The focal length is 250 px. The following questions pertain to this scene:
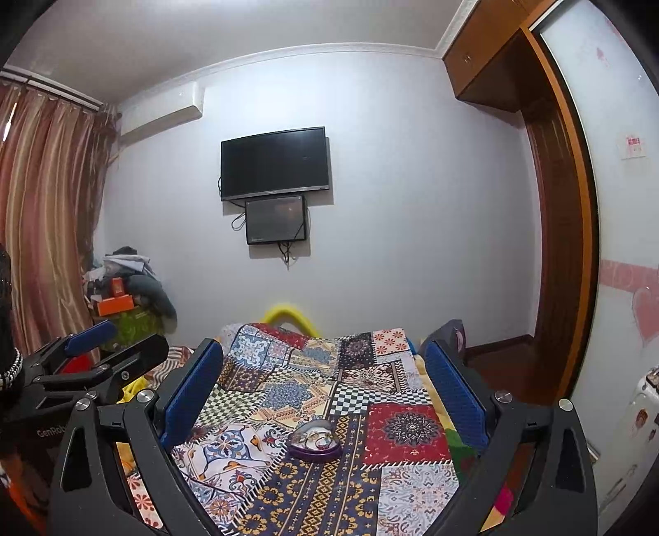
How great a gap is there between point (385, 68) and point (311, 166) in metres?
1.05

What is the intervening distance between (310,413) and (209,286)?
1433mm

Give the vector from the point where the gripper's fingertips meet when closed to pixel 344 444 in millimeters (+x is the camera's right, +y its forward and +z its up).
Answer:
(44, 275, -290)

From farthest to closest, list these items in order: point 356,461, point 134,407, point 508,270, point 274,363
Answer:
1. point 508,270
2. point 274,363
3. point 356,461
4. point 134,407

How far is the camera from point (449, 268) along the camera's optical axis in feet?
5.27

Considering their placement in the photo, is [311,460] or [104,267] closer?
[311,460]

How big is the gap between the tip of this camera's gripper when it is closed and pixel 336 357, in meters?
0.86

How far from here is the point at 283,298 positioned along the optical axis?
1684mm

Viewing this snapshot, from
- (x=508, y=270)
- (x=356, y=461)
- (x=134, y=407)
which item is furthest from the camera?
(x=508, y=270)

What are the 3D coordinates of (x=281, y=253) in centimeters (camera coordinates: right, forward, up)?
(-26.1, 164.9, 12.3)

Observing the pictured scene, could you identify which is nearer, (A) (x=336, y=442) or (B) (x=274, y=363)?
(A) (x=336, y=442)

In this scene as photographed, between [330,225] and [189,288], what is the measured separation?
1.12 meters

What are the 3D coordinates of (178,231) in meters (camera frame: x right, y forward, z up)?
(-1.055, 1.659, 0.307)

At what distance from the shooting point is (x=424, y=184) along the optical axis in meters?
1.54

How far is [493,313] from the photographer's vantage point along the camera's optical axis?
1633mm

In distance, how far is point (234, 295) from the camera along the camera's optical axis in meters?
1.70

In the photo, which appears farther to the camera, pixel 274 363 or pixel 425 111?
pixel 425 111

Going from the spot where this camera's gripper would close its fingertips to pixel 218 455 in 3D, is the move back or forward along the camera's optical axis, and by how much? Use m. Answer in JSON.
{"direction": "forward", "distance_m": 0.201}

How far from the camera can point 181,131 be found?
1.57m

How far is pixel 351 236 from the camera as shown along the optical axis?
5.290 ft

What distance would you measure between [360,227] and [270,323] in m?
0.86

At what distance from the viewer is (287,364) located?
81.8 cm

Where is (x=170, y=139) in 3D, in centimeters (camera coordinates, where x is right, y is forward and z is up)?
(-120.6, 157.8, 106.2)

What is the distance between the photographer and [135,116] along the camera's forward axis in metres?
1.43

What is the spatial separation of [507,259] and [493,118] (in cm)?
116.1

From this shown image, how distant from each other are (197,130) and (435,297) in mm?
2147

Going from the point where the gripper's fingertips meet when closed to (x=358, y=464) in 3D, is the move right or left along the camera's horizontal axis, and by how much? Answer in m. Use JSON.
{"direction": "right", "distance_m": 0.062}
